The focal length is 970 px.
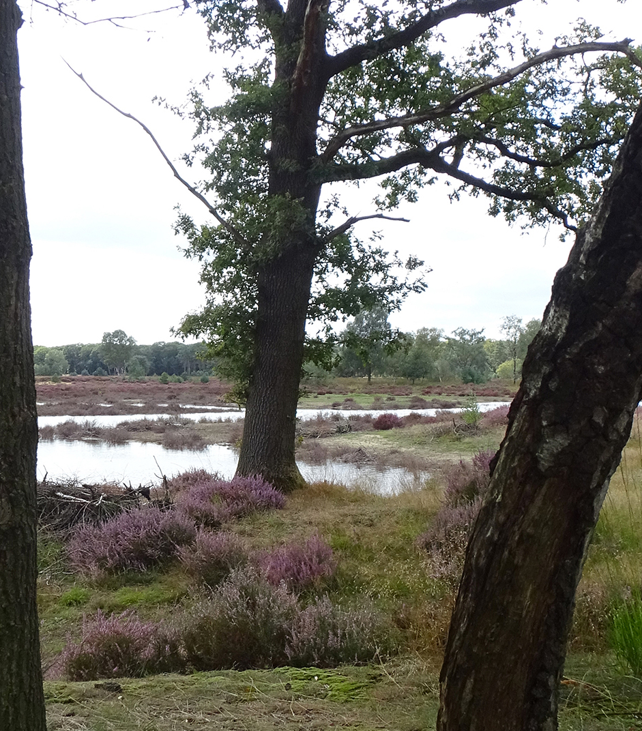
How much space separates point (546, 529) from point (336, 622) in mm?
4221

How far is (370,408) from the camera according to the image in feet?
154

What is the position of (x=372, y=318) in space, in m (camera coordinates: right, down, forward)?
(0.70, -0.66, 13.46)

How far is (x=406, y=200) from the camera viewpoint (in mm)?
13318

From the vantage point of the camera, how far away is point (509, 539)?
231cm

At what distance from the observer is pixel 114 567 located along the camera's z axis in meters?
9.19

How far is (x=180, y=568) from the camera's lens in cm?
903

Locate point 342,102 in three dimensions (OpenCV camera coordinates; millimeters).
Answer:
(279, -3621, 13353)

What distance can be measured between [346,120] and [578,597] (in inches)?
340

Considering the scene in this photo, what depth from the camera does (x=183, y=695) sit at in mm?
5146

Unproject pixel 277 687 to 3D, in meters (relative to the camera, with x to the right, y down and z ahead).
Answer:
(-0.24, 1.75, 5.32)

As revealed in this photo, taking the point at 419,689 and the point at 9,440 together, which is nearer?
the point at 9,440

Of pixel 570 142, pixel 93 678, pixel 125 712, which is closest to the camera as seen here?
pixel 125 712

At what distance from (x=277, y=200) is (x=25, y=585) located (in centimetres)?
942

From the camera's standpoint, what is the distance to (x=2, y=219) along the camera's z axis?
8.17ft

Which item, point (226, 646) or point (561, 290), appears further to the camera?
point (226, 646)

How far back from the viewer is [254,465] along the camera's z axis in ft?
42.3

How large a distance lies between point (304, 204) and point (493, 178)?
108 inches

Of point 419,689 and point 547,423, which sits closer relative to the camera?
point 547,423

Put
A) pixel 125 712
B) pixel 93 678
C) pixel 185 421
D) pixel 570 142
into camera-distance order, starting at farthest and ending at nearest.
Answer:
1. pixel 185 421
2. pixel 570 142
3. pixel 93 678
4. pixel 125 712

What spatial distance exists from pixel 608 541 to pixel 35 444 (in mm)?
6799

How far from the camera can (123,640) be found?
6239 millimetres

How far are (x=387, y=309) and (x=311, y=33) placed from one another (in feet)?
12.7
